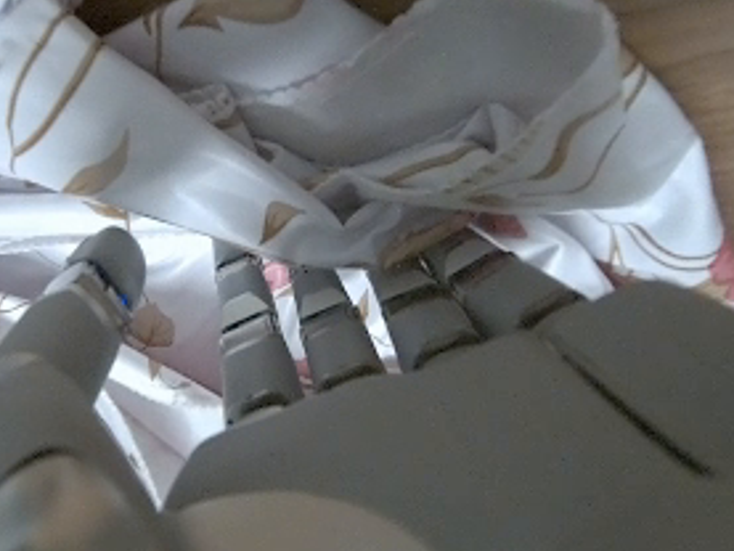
Tell me which of the cloth at (x=303, y=133) and the surface at (x=197, y=292) sits nearer to the lens.
cloth at (x=303, y=133)
how far is it the surface at (x=247, y=41) to the surface at (x=525, y=22)
Answer in inches. Roughly is fine. Digits only.
2
What's the z-distance of the surface at (x=247, y=41) from the camera? Answer in inches. Roughly is fine. Digits only.
5
Pick the nearer of the surface at (x=123, y=292) and the surface at (x=14, y=194).
surface at (x=123, y=292)
